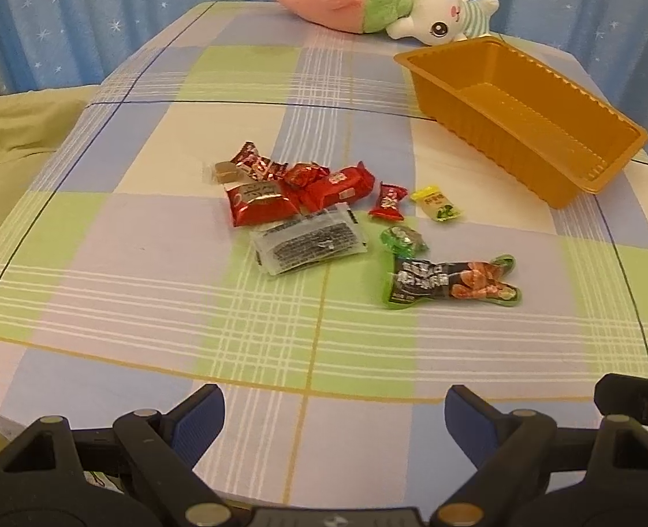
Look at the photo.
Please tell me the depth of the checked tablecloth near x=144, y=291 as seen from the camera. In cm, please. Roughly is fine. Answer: Its depth is about 32 centimeters.
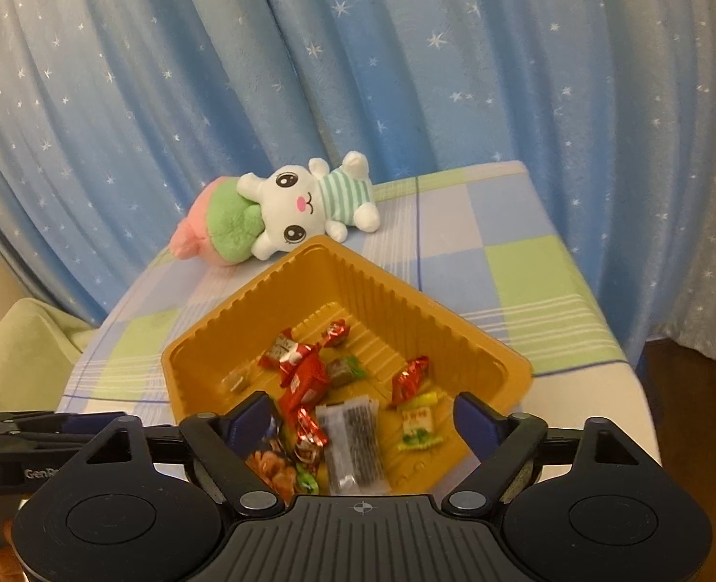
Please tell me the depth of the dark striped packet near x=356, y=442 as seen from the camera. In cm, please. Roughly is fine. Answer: Its depth is about 23 centimeters.
